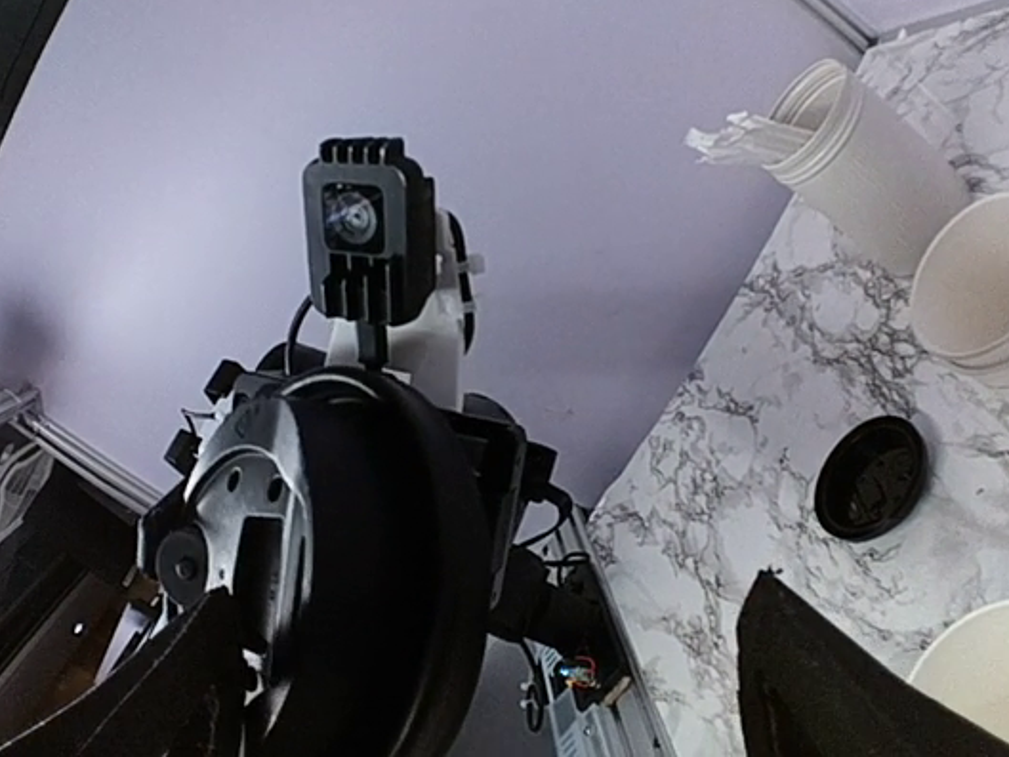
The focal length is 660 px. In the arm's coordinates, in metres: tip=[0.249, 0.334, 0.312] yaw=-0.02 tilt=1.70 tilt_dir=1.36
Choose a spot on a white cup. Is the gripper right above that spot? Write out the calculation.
White cup: at (1006, 307)
Where the gripper would land: (491, 627)
Offset right in the image ≈ 0.134 m
Offset up in the image ≈ 0.132 m
Image right, in the arm's axes = (cos(yaw), sin(yaw)) = (cos(-0.02), sin(-0.02)) = (1.000, -0.020)
Image up, in the arm's axes = (-sin(yaw), cos(yaw)) = (0.020, 1.000)
Move = offset right · image right + offset up · image up = 0.134 · (1.000, -0.020) + 0.132 · (0.020, 1.000) = (0.137, 0.129) m
New position = tip + move = (0.249, 0.334) + (0.137, 0.129) = (0.386, 0.463) m
Length of the move = √(0.137² + 0.129²) = 0.188 m
Lined up (within 0.02 m)? 0.188 ≥ 0.02, so no
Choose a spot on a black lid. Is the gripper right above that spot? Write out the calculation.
Black lid: at (870, 481)
Where the gripper would land: (491, 627)
Offset right in the image ≈ 0.028 m
Offset up in the image ≈ 0.264 m
Image right, in the arm's axes = (cos(yaw), sin(yaw)) = (cos(-0.02), sin(-0.02)) = (1.000, -0.020)
Image up, in the arm's axes = (-sin(yaw), cos(yaw)) = (0.020, 1.000)
Move = offset right · image right + offset up · image up = 0.028 · (1.000, -0.020) + 0.264 · (0.020, 1.000) = (0.033, 0.263) m
New position = tip + move = (0.249, 0.334) + (0.033, 0.263) = (0.282, 0.597) m
Length of the move = √(0.033² + 0.263²) = 0.265 m
Lined up (within 0.02 m)? 0.265 ≥ 0.02, so no
